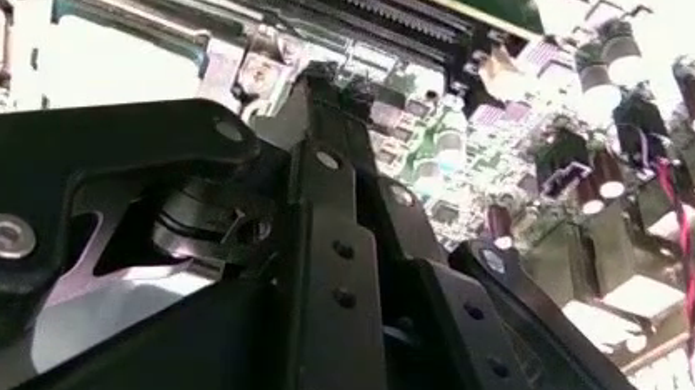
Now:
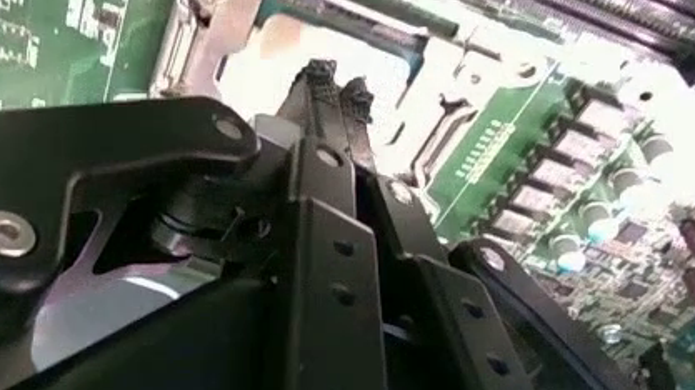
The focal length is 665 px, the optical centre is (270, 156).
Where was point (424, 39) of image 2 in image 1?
[207, 39]
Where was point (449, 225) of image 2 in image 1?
hidden
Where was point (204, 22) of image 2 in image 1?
[9, 18]
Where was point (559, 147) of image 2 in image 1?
hidden
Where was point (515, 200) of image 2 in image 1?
hidden
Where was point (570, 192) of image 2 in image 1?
hidden
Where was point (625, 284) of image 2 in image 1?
hidden
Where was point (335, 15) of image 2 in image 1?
[124, 15]
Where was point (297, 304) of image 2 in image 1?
on the gripper
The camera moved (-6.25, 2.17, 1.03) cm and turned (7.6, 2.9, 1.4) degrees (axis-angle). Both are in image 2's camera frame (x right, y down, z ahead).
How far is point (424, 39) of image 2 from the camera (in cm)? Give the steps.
In image 1: (207, 39)
Lens distortion: small
Without the rotation = (207, 39) rotated by (-7.6, -2.9, -1.4) degrees = (172, 130)
Disparity in x = 172 − 424 = -252 px
Pixels from centre = 172 − 270 = -98 px
Depth = (focal length × move right − pixels from centre × move ahead) / disparity = (665 × (-6.25) − (-98) × 1.03) / (-252) = (-4156.25 − (-100.94)) / (-252) = -4055.31 / (-252) = 16.1 cm
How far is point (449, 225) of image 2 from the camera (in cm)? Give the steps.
In image 1: hidden, so can't triangulate
Depth ≈ 20.4 cm
